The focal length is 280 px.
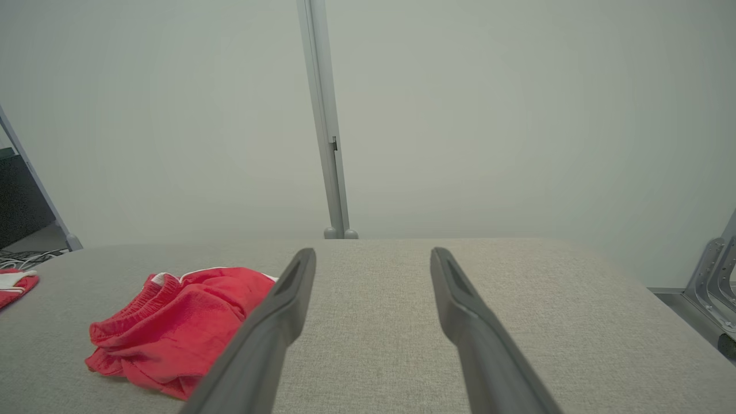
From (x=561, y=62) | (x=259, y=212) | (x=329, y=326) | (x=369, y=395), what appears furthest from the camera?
(x=259, y=212)

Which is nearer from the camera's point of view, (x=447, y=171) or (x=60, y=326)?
(x=60, y=326)

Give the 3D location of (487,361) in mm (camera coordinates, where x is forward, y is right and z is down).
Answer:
(64, 28, 30)

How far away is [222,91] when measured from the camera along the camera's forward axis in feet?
2.349

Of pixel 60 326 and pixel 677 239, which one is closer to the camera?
pixel 60 326

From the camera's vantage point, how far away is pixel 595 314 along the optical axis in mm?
309

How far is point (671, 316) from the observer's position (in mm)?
302

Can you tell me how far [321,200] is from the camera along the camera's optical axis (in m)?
0.824

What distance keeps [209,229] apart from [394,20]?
2.598ft

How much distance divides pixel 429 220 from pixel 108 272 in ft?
2.280

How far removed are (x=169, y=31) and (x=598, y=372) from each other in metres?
1.008

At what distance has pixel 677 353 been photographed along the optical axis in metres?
0.256

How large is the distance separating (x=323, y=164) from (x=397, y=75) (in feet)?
0.941

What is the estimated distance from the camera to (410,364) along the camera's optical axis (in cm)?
26.3

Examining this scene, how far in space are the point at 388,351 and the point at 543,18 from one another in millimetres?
695

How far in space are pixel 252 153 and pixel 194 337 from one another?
0.637 meters

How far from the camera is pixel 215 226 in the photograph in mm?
908

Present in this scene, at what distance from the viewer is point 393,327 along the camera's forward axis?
0.997 ft

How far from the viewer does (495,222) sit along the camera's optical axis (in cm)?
76.3

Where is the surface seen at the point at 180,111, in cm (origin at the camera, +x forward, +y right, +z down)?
(75.1, -49.8, -32.0)

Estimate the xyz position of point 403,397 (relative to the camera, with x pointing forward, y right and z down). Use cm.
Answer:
(23.7, 3.1, 14.1)

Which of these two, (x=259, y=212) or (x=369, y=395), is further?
(x=259, y=212)

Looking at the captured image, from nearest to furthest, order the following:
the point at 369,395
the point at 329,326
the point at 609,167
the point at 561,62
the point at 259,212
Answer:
the point at 369,395 < the point at 329,326 < the point at 561,62 < the point at 609,167 < the point at 259,212
